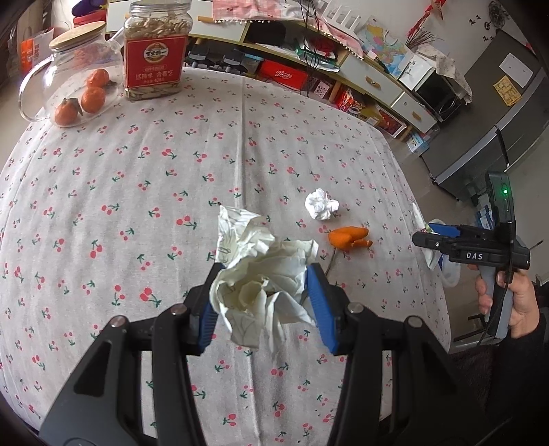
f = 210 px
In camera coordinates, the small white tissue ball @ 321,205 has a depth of 23 centimeters.
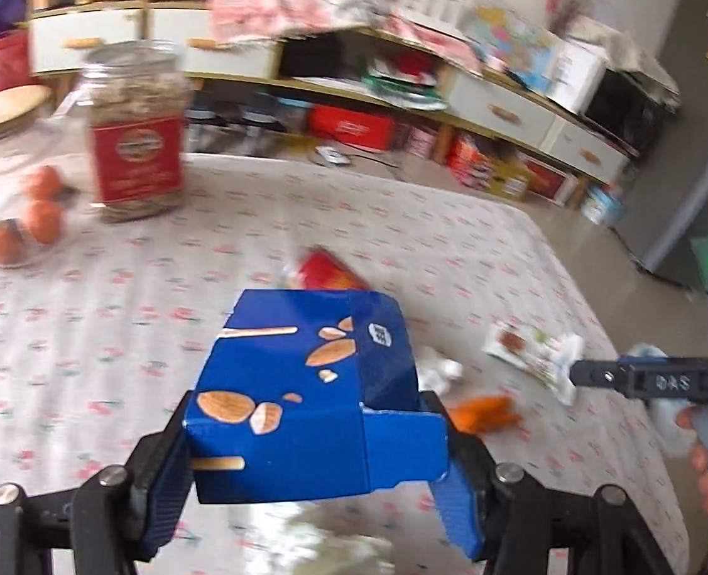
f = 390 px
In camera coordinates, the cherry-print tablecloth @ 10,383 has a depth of 17 centimeters.
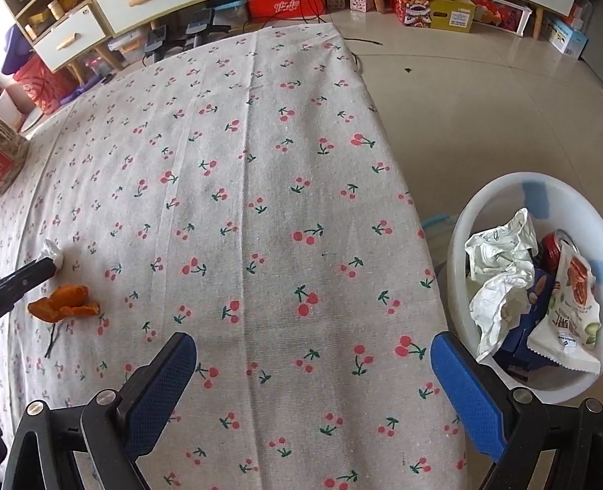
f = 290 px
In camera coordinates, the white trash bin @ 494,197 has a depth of 19 centimeters.
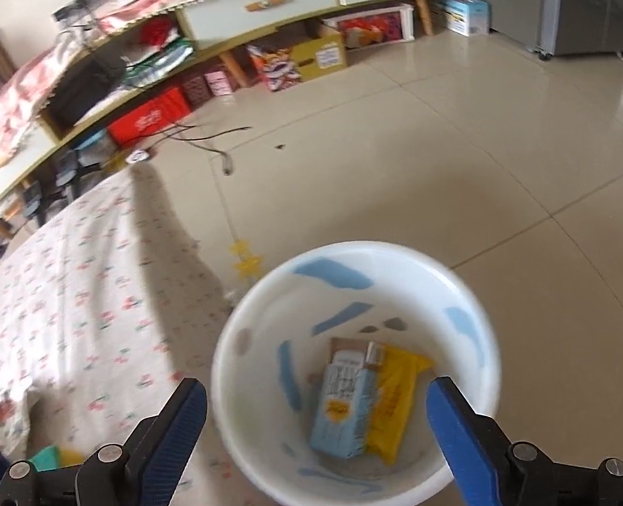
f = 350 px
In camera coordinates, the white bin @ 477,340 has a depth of 20 centimeters.
